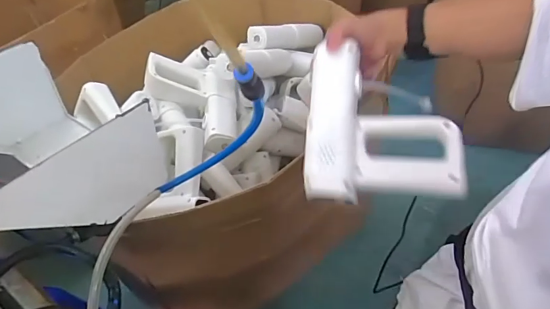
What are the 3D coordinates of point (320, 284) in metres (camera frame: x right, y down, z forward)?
(0.132, 0.375, 1.112)

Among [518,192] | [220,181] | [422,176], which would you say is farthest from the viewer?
[220,181]

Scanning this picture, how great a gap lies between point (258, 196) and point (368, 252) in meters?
0.64

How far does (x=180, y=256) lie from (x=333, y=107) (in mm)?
374

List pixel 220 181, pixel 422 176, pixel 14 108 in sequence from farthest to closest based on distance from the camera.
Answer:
pixel 220 181 > pixel 14 108 > pixel 422 176

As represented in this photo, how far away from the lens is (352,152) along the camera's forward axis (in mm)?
483

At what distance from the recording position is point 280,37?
0.90 metres

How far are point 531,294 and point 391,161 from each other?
0.19 metres

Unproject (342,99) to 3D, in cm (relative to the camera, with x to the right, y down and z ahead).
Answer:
(8.7, -7.1, 49.7)

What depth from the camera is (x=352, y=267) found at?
43.81 inches

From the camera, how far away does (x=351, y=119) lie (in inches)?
19.29

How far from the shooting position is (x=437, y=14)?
511 millimetres

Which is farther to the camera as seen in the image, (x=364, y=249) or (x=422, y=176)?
(x=364, y=249)

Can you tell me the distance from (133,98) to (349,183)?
18.64 inches

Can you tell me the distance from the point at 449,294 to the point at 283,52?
600mm

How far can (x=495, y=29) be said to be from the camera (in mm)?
476

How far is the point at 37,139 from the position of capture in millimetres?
520

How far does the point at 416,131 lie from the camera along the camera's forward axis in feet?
1.52

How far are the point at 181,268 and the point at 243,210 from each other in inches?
7.09

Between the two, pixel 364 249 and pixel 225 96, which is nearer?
pixel 225 96

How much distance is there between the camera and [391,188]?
461mm

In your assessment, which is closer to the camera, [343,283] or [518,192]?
[518,192]

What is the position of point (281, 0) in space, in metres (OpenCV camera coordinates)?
(0.016, -0.401, 1.005)
